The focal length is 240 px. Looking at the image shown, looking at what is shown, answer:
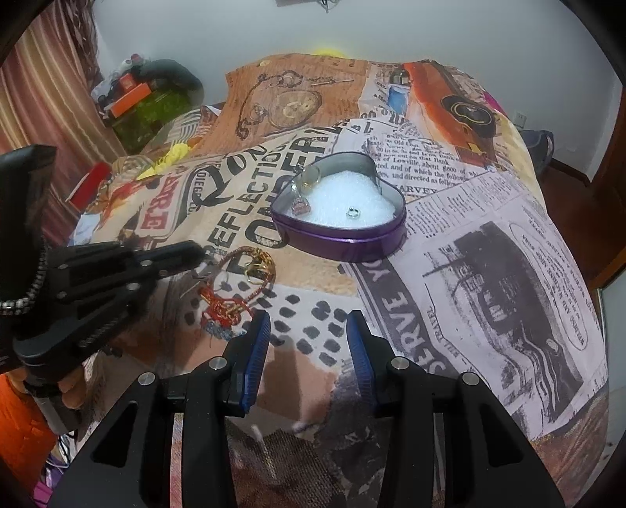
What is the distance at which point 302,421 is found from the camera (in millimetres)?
104

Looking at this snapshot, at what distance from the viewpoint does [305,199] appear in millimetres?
185

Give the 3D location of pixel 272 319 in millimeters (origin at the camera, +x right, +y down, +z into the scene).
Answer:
(-21, 40, 154)

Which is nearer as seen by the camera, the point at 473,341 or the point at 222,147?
the point at 473,341

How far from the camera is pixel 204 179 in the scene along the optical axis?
0.288 m

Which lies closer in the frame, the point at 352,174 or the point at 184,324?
the point at 184,324

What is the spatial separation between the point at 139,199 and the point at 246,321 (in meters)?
0.280

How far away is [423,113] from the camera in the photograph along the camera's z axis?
41.0cm

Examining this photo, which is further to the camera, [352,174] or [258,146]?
[258,146]

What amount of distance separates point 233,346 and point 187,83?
1.771 metres

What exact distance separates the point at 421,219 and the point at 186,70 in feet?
5.603

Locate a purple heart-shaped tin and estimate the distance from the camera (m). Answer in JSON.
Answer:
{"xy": [344, 244], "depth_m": 0.160}

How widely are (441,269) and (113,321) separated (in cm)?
19.6

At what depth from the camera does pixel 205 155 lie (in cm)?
48.0

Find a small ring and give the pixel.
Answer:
(353, 212)

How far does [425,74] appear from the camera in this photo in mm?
458

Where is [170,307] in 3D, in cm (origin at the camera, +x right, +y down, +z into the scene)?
(-10.3, 3.8, 16.3)

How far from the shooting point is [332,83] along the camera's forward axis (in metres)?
0.451

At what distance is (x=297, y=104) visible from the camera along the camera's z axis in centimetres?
47.3

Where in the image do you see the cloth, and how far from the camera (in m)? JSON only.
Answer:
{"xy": [488, 235], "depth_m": 0.157}
